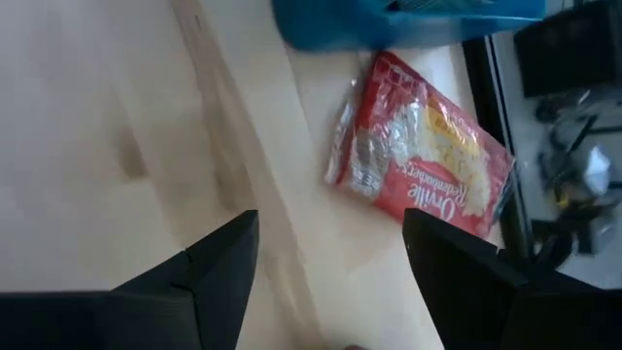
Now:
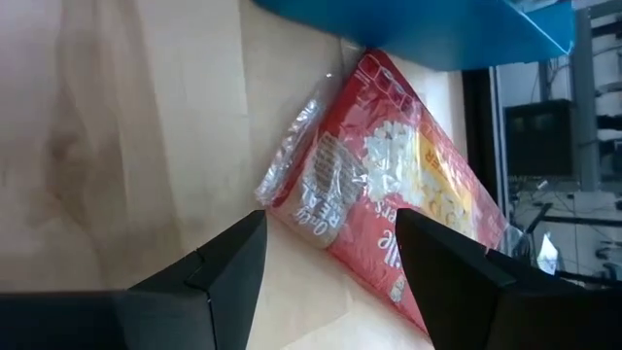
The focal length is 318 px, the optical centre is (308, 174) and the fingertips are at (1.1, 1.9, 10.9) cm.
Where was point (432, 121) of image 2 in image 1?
[437, 93]
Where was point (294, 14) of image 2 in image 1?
[322, 48]
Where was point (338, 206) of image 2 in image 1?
[377, 175]
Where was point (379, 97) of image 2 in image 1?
[393, 89]
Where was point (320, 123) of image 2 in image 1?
[355, 121]
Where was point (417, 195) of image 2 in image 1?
[433, 154]
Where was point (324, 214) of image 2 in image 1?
[368, 182]
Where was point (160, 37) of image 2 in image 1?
[248, 88]
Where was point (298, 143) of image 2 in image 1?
[344, 138]
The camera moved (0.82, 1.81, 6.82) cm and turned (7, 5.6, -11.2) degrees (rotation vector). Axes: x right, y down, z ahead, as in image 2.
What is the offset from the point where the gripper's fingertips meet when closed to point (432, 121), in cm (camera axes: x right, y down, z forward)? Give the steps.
Same point in image 1: (437, 93)
Lens distortion: small
Corrected for the turn = (437, 93) rotated by (-7, -5.6, 11.2) degrees = (409, 157)
Disparity in y = 157 - 121 = 36 px
Pixels from centre = 157 - 174 = -17 px
Depth = (focal length × move down - pixels from centre × move ahead) / disparity = (318 × 1.81 - (-17) × 6.82) / 36 = (575.58 - (-115.94)) / 36 = 691.52 / 36 = 19.2 cm
Right of the camera = (x - centre x) × depth / focal length = (432 - 308) × 19.2 / 318 = 7.5 cm
Down from the camera = (y - centre y) × depth / focal length = (121 - 174) × 19.2 / 318 = -3.2 cm
Offset = (right, down, depth) - fingertips = (7.5, -3.2, 19.2) - (1.1, 1.9, 10.9) = (6.4, -5.1, 8.3) cm
Between the fingers? no
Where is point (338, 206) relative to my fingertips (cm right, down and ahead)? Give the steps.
Same point in image 1: (377, 175)
Lens distortion: small
Corrected for the turn = (377, 175) rotated by (-7, -5.6, 11.2) degrees = (340, 224)
Disparity in y = 224 - 206 = 18 px
Pixels from centre = 224 - 174 = 50 px
Depth = (focal length × move down - pixels from centre × move ahead) / disparity = (318 × 1.81 - 50 × 6.82) / 18 = (575.58 - 341) / 18 = 234.58 / 18 = 13.0 cm
Right of the camera = (x - centre x) × depth / focal length = (338 - 308) × 13.0 / 318 = 1.2 cm
Down from the camera = (y - centre y) × depth / focal length = (206 - 174) × 13.0 / 318 = 1.3 cm
Offset = (right, down, depth) - fingertips = (1.2, 1.3, 13.0) - (1.1, 1.9, 10.9) = (0.1, -0.6, 2.1) cm
Between the fingers? no
